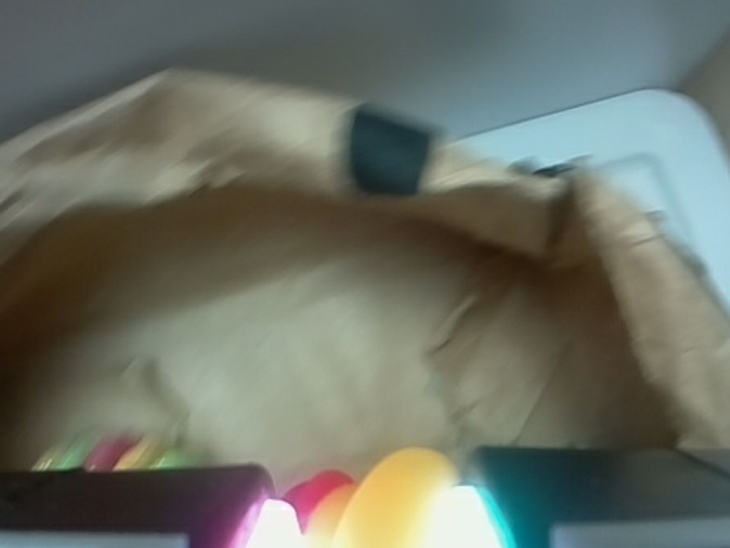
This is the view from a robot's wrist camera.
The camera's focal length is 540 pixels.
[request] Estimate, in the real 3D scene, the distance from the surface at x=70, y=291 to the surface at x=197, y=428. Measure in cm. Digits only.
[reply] 7.0
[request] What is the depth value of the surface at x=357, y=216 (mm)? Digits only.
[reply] 211
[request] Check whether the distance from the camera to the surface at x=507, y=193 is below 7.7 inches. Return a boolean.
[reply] True
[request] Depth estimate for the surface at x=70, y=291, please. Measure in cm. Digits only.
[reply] 19.3
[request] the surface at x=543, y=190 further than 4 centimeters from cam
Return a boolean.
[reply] True
